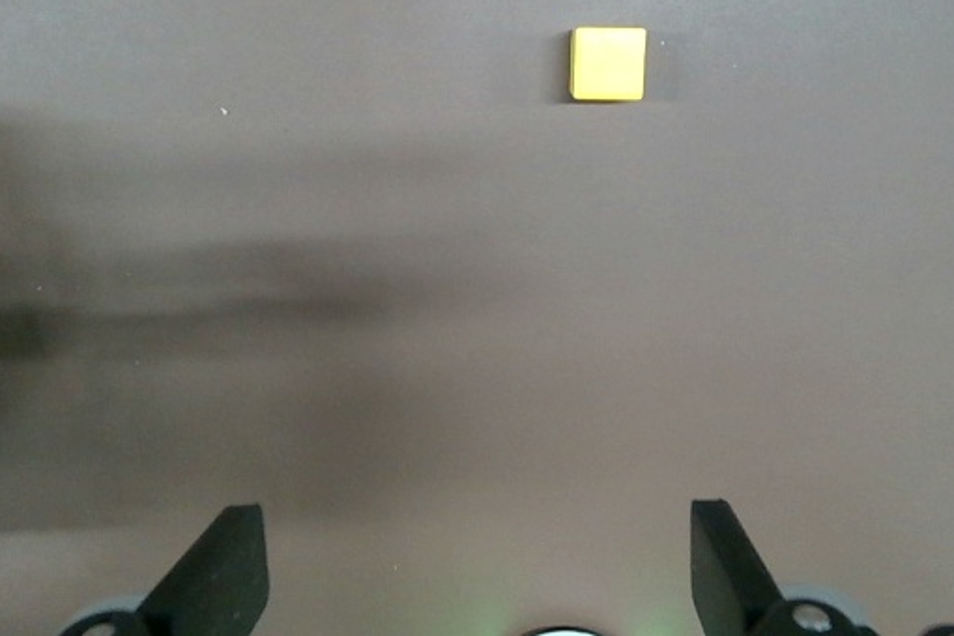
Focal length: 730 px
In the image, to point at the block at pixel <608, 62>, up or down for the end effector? In the camera picture, the vertical way to aim at the block at pixel <608, 62> is up.
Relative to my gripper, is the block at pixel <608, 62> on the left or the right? For alignment with the block at pixel <608, 62>, the direction of travel is right.
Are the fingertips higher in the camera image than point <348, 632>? Yes.
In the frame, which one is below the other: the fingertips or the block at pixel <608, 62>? The fingertips appear below the block at pixel <608, 62> in the frame.
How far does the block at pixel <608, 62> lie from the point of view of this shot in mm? The camera is separated from the block at pixel <608, 62> by 516 millimetres.
